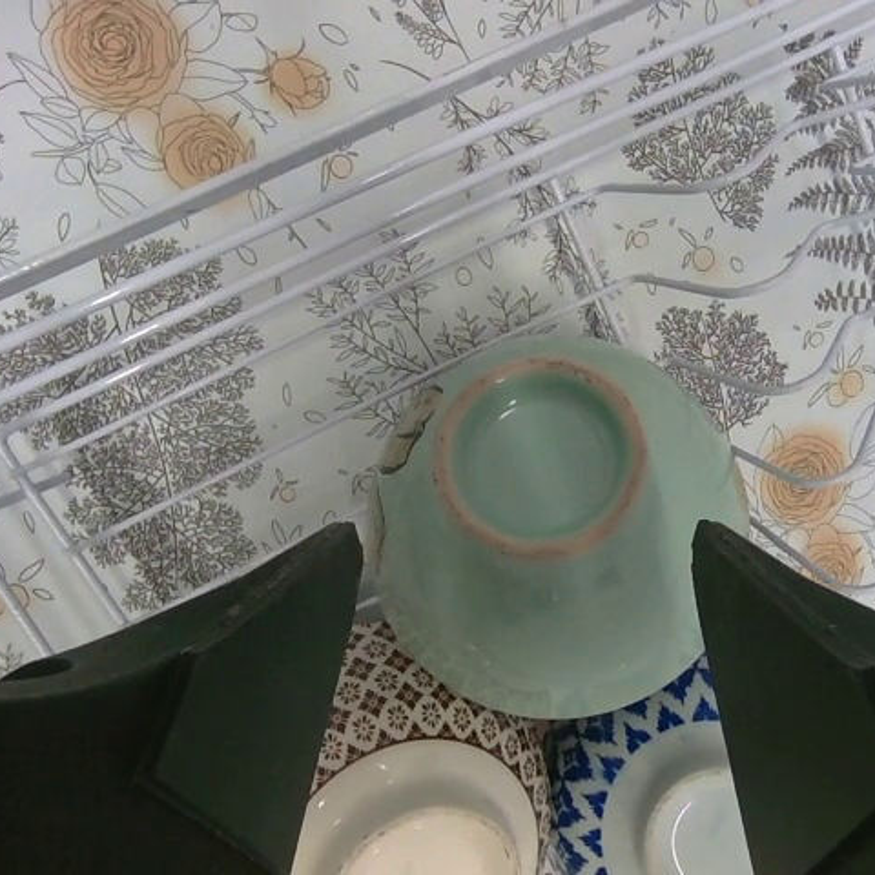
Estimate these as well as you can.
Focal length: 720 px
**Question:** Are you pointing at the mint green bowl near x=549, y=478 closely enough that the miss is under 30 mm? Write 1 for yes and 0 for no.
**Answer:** 1

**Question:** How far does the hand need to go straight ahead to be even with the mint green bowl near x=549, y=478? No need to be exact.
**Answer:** For the fingertips to be even with the mint green bowl near x=549, y=478, the arm must advance 24 mm.

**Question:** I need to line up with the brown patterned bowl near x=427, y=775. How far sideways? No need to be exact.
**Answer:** Seen from the wrist camera, the brown patterned bowl near x=427, y=775 is offset from the fingertips by 26 mm to the left.

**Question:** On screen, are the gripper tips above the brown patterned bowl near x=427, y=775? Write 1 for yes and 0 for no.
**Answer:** 1.

